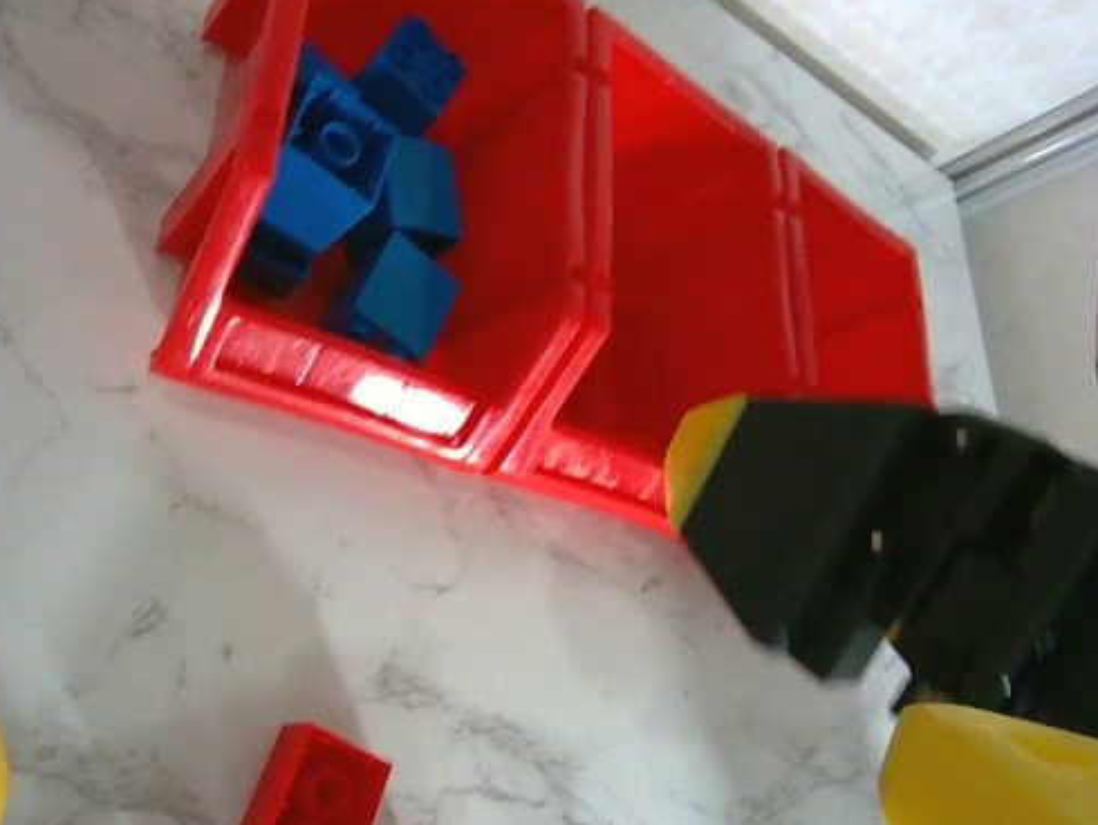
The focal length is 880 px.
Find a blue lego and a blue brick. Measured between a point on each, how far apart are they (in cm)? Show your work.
Blue lego: at (415, 72), depth ≈ 32.1 cm
Blue brick: at (420, 207), depth ≈ 31.5 cm
Gap across the image ≈ 5.1 cm
Depth gap = 32.1 - 31.5 = 0.6 cm
Total distance = sqrt(gap across the image^2 + depth gap^2) = sqrt(5.1^2 + 0.6^2) = 5.1 cm
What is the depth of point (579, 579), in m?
0.365
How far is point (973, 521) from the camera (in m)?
0.166
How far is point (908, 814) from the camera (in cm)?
9.3
